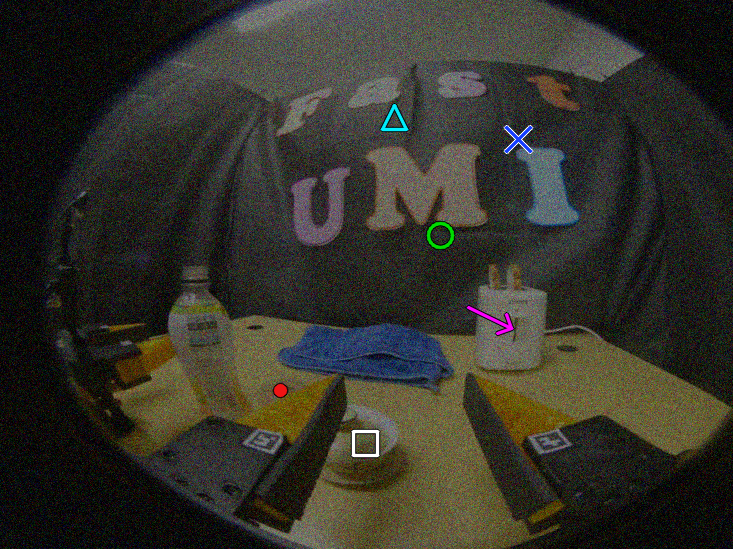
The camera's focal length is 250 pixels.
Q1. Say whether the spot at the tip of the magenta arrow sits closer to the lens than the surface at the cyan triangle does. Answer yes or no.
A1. Yes.

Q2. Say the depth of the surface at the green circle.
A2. Around 699 mm.

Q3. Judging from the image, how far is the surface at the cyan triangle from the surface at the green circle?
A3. Around 594 mm.

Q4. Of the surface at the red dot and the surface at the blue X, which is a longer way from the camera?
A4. The surface at the blue X is further.

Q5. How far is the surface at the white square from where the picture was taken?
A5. Estimated at 137 mm.

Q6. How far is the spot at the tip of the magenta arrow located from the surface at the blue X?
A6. Looks like 713 mm.

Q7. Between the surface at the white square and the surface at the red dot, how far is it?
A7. Roughly 217 mm.

